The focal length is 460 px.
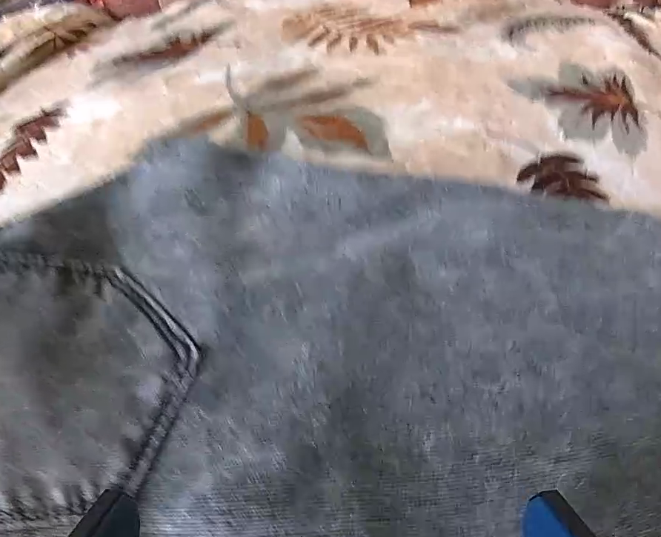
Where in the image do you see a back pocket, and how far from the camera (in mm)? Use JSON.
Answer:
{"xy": [33, 389], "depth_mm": 131}

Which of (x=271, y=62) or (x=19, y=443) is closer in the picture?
(x=19, y=443)

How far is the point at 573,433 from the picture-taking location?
0.427 ft

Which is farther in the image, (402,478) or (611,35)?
(611,35)

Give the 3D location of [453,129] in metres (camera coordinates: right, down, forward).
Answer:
(0.074, -0.088, 0.267)

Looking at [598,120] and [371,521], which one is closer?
[371,521]

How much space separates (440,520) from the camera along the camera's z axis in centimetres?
11.6

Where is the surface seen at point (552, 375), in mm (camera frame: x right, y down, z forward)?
(78, 35, 143)

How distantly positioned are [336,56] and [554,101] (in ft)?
0.561

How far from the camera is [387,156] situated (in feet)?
0.813

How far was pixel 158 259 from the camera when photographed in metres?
0.175

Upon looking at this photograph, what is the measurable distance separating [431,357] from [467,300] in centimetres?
2.9

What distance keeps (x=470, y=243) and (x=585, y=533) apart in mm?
126

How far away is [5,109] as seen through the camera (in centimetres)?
35.5

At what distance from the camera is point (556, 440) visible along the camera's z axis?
129 millimetres

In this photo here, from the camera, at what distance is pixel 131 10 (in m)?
0.554

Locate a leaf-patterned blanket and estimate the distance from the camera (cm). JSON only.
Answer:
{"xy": [404, 48], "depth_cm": 34.7}

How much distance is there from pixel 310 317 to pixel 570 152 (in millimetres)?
209

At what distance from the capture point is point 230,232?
0.600 ft
